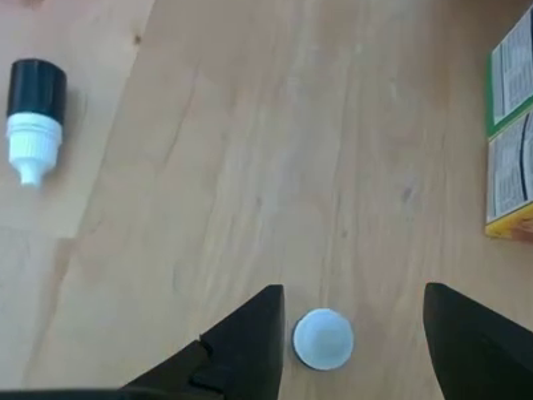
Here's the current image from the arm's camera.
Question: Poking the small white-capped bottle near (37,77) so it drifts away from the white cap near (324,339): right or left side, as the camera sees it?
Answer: right

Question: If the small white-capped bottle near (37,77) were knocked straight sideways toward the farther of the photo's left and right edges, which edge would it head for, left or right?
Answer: right

